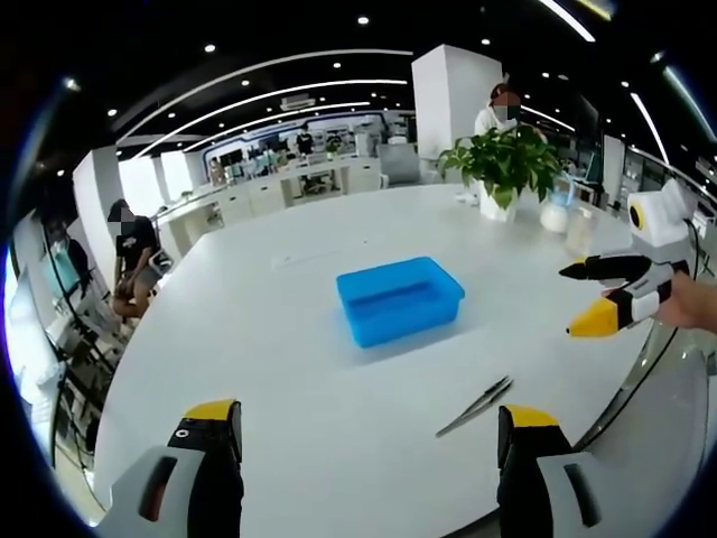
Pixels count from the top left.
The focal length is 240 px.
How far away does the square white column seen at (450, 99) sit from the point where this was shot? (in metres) about 2.027 metres
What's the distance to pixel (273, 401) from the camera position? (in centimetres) about 26.1 centimetres
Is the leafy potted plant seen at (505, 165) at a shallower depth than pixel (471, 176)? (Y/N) Y
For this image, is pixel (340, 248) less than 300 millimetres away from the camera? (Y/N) N
